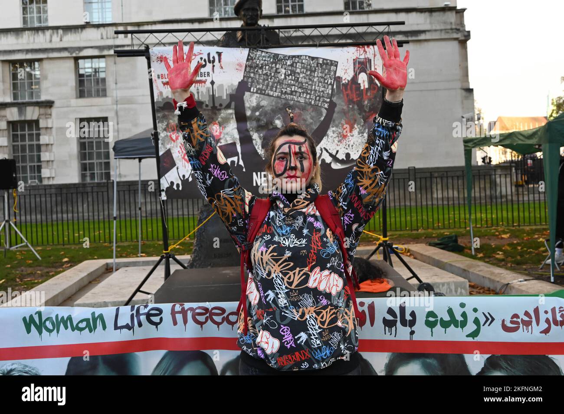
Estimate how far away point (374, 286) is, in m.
4.562
